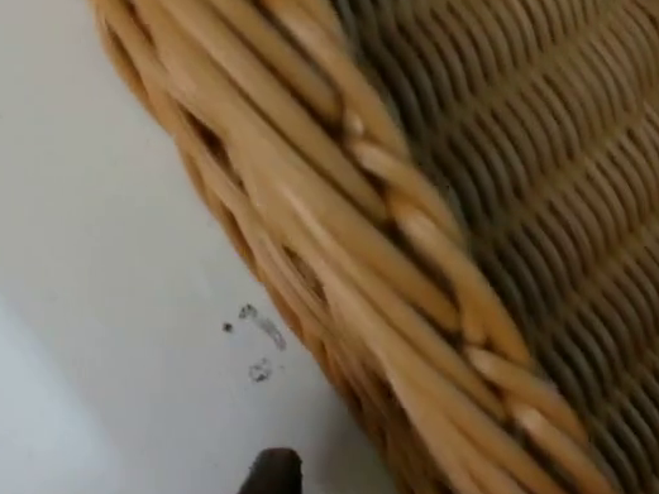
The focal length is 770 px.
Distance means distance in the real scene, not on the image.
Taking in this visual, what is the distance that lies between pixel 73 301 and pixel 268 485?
0.056 meters

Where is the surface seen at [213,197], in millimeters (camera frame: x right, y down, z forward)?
(-21, -9, 142)

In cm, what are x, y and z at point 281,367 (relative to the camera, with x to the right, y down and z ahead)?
(-0.9, 2.4, 15.2)

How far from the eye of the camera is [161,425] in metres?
0.137

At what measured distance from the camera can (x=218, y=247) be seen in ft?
0.494

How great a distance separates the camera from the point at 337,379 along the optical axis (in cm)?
14.6

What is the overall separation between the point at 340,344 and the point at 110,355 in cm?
4.0

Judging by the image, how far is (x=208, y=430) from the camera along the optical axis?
0.141 metres

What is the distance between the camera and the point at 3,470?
12.2cm

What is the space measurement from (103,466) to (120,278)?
0.033 m

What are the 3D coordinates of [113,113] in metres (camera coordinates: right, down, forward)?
(-0.040, -0.025, 0.146)

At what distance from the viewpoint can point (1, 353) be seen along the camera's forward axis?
126 millimetres

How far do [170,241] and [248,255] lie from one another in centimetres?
1.5

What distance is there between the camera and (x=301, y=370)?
153 mm

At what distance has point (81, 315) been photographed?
13.4 centimetres

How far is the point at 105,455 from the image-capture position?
13.0 cm

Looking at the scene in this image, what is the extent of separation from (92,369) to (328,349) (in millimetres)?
41
